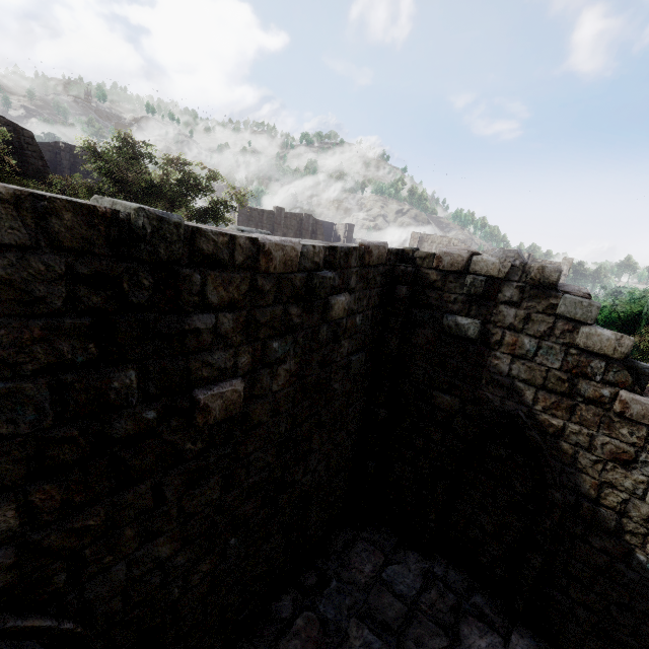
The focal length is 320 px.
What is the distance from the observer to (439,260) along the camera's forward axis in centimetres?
654

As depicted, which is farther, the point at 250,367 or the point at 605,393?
the point at 605,393

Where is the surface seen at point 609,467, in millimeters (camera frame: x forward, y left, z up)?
(5488, -4828, -2427)

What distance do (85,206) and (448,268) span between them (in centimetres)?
594

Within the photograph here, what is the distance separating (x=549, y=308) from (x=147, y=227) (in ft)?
20.4

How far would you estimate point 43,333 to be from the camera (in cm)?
211

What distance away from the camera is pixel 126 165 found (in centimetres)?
2223

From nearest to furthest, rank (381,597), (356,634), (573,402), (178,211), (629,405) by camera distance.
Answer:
(629,405) < (573,402) < (356,634) < (381,597) < (178,211)

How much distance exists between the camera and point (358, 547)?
7660mm

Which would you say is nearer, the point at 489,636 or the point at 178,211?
the point at 489,636

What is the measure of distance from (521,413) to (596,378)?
51.3 inches

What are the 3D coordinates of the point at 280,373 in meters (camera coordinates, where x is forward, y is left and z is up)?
(4.36, 0.59, -0.66)

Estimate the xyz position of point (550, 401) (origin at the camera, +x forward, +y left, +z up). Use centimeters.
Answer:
(585, -407, -138)

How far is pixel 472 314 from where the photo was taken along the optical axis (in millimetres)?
6395

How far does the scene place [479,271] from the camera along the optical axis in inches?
243

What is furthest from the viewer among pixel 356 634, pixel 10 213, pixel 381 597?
pixel 381 597

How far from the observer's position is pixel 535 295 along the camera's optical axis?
577 cm

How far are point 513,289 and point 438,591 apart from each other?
651 centimetres

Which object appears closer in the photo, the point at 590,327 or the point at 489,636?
the point at 590,327

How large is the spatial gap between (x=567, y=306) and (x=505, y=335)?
3.48 ft

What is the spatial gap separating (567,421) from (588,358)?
118 cm

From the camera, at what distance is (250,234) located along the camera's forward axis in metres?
3.50

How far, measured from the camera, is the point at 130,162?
21.9 meters
